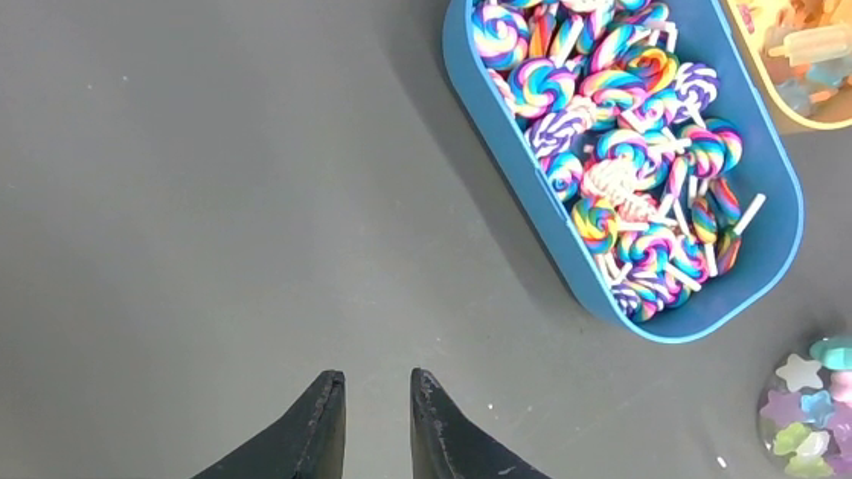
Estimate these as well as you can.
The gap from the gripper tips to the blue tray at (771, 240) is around 227 mm.
